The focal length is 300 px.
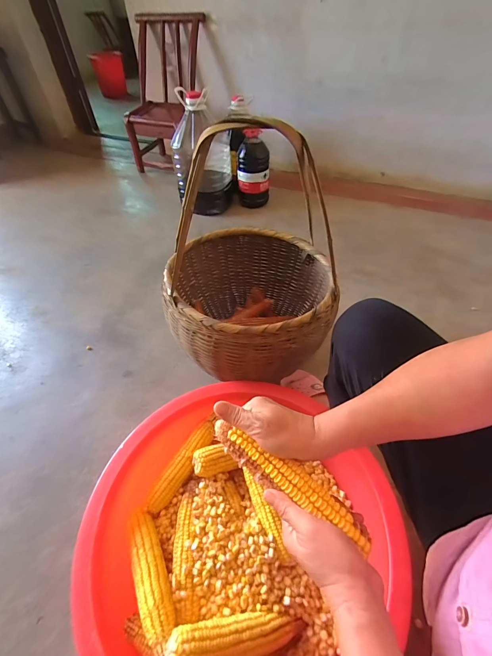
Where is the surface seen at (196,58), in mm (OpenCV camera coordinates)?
(-237, -1280, 1435)

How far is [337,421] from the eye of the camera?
31.9cm

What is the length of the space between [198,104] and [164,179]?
2.023 ft

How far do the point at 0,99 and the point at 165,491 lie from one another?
8.645ft

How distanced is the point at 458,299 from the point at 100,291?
50.10 inches

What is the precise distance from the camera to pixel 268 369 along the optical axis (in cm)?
64.4

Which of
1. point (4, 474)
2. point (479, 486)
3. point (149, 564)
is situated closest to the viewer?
point (479, 486)

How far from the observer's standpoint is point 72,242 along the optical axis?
1357 millimetres

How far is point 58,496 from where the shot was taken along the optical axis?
0.670 metres

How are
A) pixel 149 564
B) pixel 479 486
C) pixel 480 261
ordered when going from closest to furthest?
pixel 479 486 → pixel 149 564 → pixel 480 261

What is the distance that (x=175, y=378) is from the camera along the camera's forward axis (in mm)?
863

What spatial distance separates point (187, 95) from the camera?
1.188 meters

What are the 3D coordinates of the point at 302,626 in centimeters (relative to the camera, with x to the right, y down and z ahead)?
(8.8, 46.2, 46.7)

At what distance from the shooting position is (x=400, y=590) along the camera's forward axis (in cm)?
43.6

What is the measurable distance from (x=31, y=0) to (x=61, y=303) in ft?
6.212

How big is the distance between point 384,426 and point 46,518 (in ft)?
2.370

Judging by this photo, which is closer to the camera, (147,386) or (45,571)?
(45,571)

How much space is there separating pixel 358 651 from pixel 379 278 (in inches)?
43.35

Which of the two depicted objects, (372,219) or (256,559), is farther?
(372,219)

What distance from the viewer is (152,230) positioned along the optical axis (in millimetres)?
1391

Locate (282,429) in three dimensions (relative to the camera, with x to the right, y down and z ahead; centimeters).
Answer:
(3.9, 10.7, 31.8)

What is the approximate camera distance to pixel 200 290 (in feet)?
2.966

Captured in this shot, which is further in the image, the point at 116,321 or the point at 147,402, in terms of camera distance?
the point at 116,321
